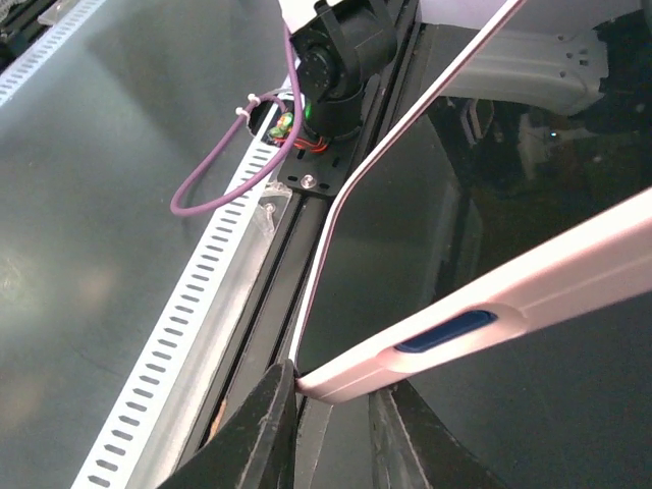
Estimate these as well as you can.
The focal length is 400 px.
Camera distance of point (228, 48)? A rough figure will do. -> 21in
Could you estimate how far point (312, 167) is from the camera? A rough figure will do. -> 17in
What's the depth of point (58, 340) in this frame? A rough figure will do. -> 14in
Depth estimate for point (59, 307), please. A rough figure will do. -> 14in
What depth would a depth sensor at the camera report for point (73, 219)? A rough figure will do. -> 16in
